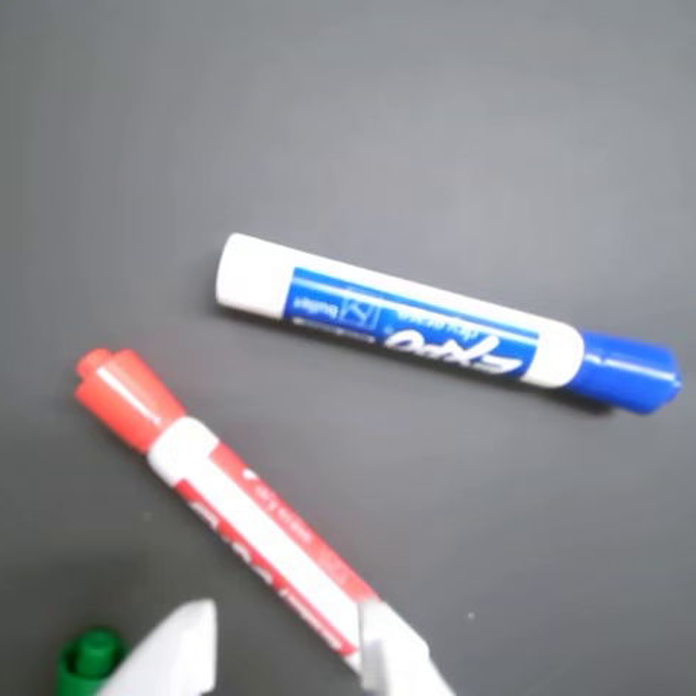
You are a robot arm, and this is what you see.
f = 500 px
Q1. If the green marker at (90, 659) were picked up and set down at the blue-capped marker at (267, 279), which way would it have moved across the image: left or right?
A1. right

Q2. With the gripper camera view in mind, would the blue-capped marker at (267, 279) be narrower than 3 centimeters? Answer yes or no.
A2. yes

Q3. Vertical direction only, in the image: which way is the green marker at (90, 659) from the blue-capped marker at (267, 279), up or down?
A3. down

